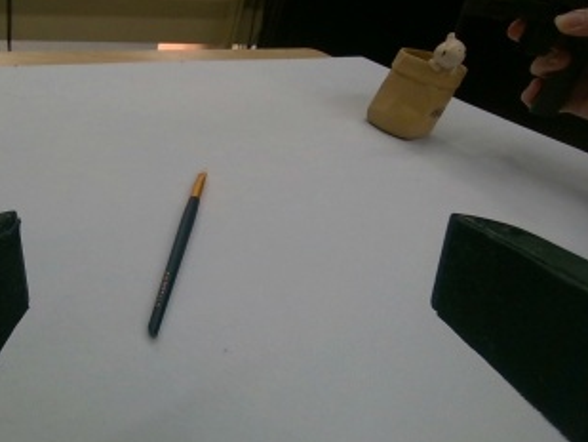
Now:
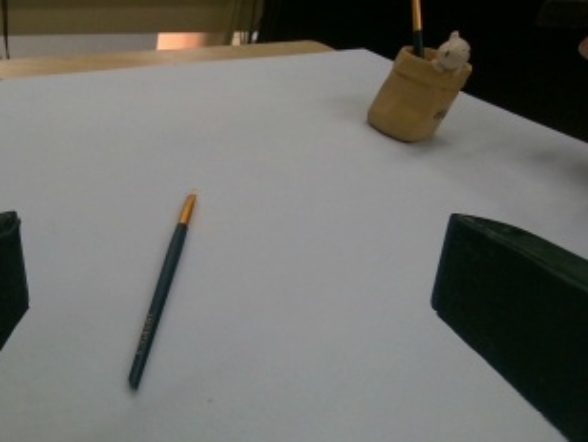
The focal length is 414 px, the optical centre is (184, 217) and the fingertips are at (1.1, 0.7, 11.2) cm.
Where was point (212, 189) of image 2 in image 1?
[220, 172]
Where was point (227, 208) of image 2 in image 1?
[235, 188]
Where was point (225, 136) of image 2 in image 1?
[231, 125]
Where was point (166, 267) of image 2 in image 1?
[179, 237]
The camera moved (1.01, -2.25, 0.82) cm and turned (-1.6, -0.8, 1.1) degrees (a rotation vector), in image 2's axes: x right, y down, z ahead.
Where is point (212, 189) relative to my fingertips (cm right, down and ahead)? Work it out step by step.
Match in image 1: (220, 172)
Lens distortion: small
Without the rotation = (220, 172) rotated by (1.6, 0.8, -1.1) degrees = (225, 159)
Shift in y = 159 - 189 = -30 px
Pixels from centre = 159 - 217 = -58 px
Depth = (focal length * move down - pixels from centre * move ahead) / shift = (414 * (-2.25) - (-58) * 0.82) / (-30) = (-931.5 - (-47.56)) / (-30) = -883.94 / (-30) = 29.5 cm
Right of the camera = (x - centre x) * depth / focal length = (212 - 184) * 29.5 / 414 = 2.0 cm
Down from the camera = (y - centre y) * depth / focal length = (189 - 217) * 29.5 / 414 = -2.0 cm
Offset = (right, down, depth) - fingertips = (2.0, -2.0, 29.5) - (1.1, 0.7, 11.2) = (0.9, -2.7, 18.3) cm
Between the fingers? no
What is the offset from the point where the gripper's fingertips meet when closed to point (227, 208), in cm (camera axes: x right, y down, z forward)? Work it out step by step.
Match in image 1: (235, 188)
Lens distortion: small
Without the rotation = (235, 188) rotated by (1.6, 0.8, -1.1) degrees = (240, 175)
Shift in y = 175 - 208 = -33 px
Pixels from centre = 175 - 217 = -42 px
Depth = (focal length * move down - pixels from centre * move ahead) / shift = (414 * (-2.25) - (-42) * 0.82) / (-33) = (-931.5 - (-34.44)) / (-33) = -897.06 / (-33) = 27.2 cm
Right of the camera = (x - centre x) * depth / focal length = (227 - 184) * 27.2 / 414 = 2.8 cm
Down from the camera = (y - centre y) * depth / focal length = (208 - 217) * 27.2 / 414 = -0.6 cm
Offset = (right, down, depth) - fingertips = (2.8, -0.6, 27.2) - (1.1, 0.7, 11.2) = (1.7, -1.3, 16.0) cm
Between the fingers? no
